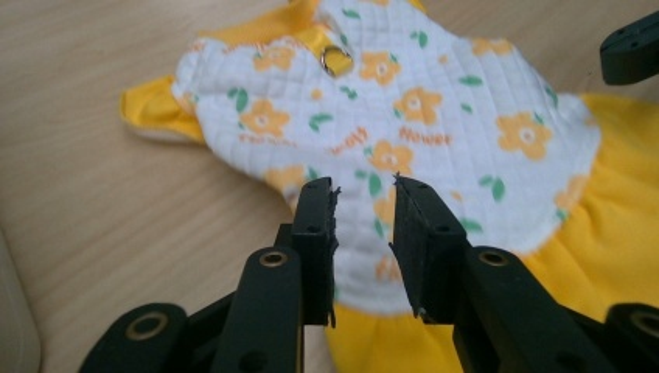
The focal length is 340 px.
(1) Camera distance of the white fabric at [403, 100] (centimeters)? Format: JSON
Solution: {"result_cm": 21.0}
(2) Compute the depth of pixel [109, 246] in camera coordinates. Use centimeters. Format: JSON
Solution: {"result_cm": 16.9}
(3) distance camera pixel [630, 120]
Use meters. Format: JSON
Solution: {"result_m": 0.203}
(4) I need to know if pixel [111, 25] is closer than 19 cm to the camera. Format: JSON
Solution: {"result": false}
